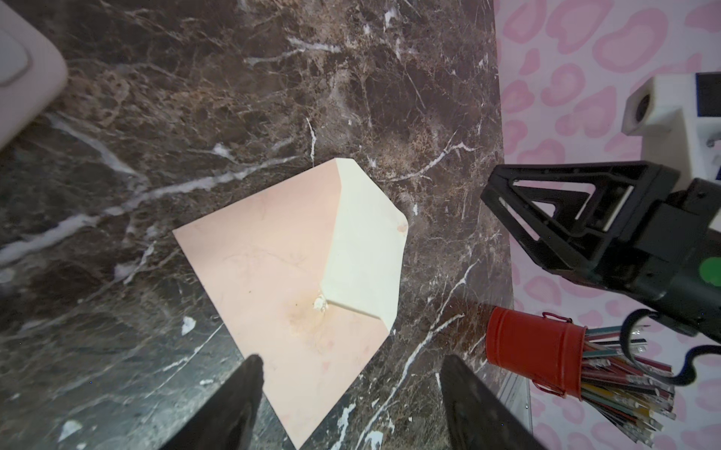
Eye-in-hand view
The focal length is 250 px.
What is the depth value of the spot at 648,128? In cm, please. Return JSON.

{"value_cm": 18.0}

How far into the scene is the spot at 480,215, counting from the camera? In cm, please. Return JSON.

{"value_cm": 38.5}

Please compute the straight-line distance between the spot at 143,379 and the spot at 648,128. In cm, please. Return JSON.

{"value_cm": 34.5}

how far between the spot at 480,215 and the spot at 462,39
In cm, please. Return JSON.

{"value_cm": 23.0}

